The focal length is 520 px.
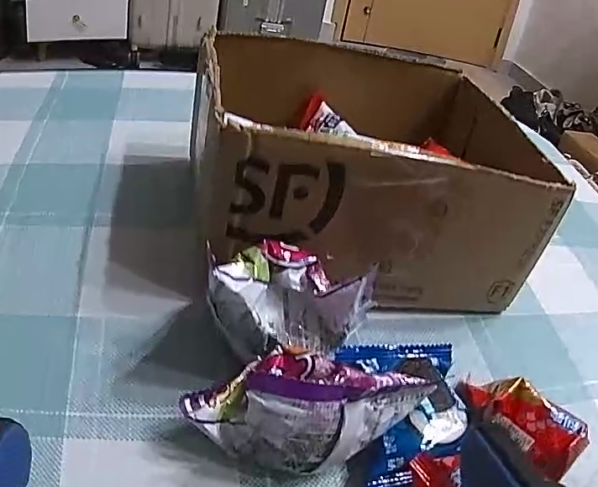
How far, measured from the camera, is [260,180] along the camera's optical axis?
29.3 cm

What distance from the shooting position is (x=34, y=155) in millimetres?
444

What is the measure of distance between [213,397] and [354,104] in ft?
1.026

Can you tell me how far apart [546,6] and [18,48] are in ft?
8.739

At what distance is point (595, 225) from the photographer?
0.568m

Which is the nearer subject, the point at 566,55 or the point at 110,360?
the point at 110,360

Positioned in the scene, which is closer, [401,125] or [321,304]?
[321,304]

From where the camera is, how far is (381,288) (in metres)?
0.363

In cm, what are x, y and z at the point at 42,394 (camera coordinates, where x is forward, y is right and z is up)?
(26.3, -14.7, -8.6)

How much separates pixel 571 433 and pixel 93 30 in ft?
6.760

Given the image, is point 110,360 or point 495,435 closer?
point 495,435

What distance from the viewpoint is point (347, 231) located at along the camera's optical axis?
0.325 meters

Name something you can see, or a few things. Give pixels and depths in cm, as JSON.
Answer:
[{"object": "blue Oreo pack", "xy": [398, 460], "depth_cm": 24.9}, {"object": "cardboard box", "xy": [369, 205], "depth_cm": 31.4}]

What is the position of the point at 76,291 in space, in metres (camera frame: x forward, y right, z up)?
(0.331, -0.151, -0.032)

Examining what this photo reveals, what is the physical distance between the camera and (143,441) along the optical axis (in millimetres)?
257

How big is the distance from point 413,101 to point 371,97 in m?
0.042

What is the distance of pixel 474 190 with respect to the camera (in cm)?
31.4

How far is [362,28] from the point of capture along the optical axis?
2.566 metres
